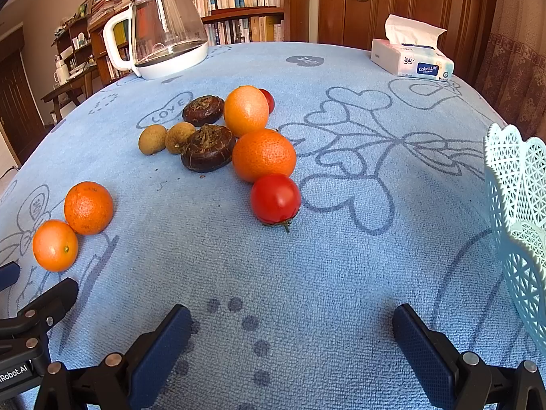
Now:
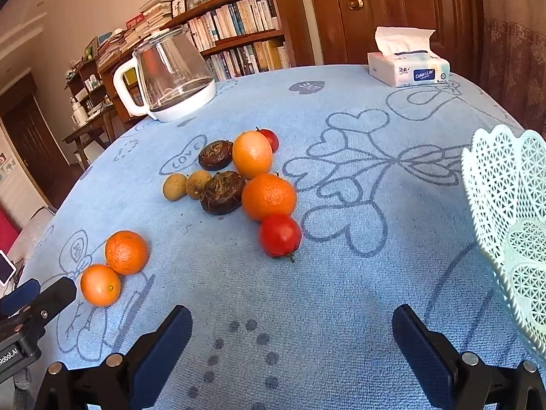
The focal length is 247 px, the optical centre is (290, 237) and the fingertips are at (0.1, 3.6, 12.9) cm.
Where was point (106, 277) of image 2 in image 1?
[62, 236]
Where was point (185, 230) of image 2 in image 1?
[159, 187]
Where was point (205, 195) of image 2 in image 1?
[188, 148]
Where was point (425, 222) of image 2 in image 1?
[432, 206]
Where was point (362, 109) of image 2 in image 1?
[364, 88]
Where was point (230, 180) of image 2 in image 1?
[219, 134]
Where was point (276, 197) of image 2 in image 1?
[276, 154]
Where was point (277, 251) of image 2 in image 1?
[271, 217]
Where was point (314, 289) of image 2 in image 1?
[314, 266]
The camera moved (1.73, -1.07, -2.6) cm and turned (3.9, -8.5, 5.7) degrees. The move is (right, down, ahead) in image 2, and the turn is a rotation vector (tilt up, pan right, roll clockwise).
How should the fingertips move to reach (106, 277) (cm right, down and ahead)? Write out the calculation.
In image 1: (62, 236)
Lens distortion: too large to triangulate
Depth ≈ 15.5 cm
Right of the camera ≈ -14.7 cm
Down from the camera ≈ 3.2 cm
From the fingertips = (right, down, depth) − fingertips = (-14.7, 3.2, 15.5) − (0.1, 3.6, 12.9) = (-14.8, -0.4, 2.6) cm
Between the fingers? no
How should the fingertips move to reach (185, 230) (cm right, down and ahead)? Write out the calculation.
In image 1: (159, 187)
Lens distortion: too large to triangulate
Depth ≈ 20.1 cm
Right of the camera ≈ -9.1 cm
Down from the camera ≈ -0.6 cm
From the fingertips = (right, down, depth) − fingertips = (-9.1, -0.6, 20.1) − (0.1, 3.6, 12.9) = (-9.2, -4.2, 7.2) cm
Between the fingers? no
